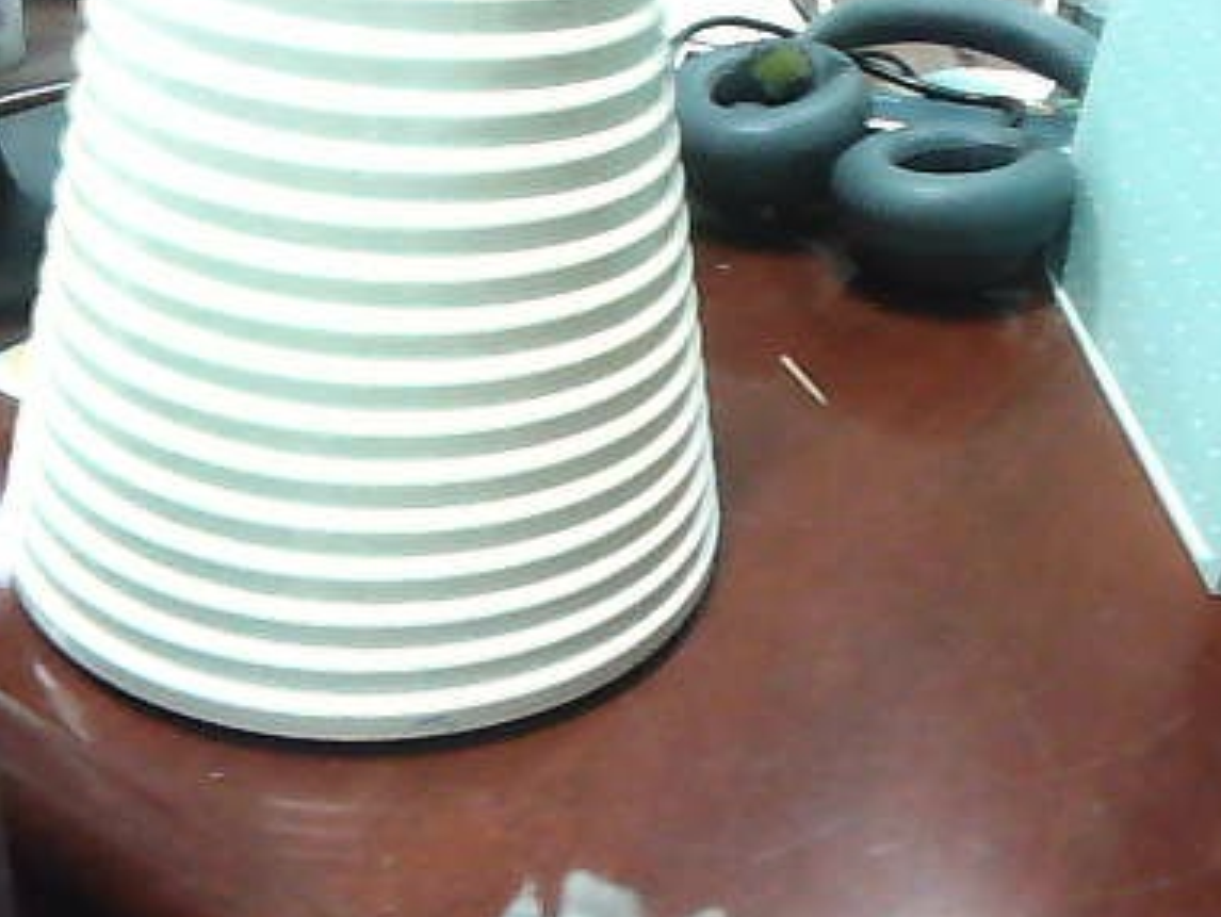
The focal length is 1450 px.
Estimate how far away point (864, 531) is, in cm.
38.9
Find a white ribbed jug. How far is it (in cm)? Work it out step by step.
Position in the image: (362, 477)
Edges: (62, 177), (679, 177)
Apparent span = 679 - 62 = 617 px
Actual span ~ 12.5 cm
Depth = focal length * actual span / apparent span = 1450 * 12.5 / 617 = 29.4 cm
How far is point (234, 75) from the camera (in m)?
0.261
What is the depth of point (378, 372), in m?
0.279
